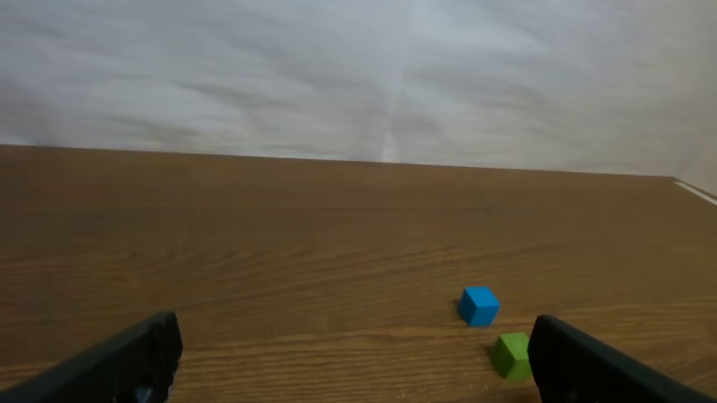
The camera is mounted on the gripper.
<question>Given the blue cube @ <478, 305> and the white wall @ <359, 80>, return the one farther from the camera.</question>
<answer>The white wall</answer>
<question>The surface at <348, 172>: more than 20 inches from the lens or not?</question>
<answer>Yes</answer>
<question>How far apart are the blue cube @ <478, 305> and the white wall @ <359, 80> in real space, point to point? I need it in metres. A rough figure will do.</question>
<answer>0.41 metres</answer>
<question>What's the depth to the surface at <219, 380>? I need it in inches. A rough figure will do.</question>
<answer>11 inches</answer>
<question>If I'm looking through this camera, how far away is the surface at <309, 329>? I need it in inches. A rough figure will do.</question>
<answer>13 inches</answer>
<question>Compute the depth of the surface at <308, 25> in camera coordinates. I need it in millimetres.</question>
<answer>544 millimetres</answer>
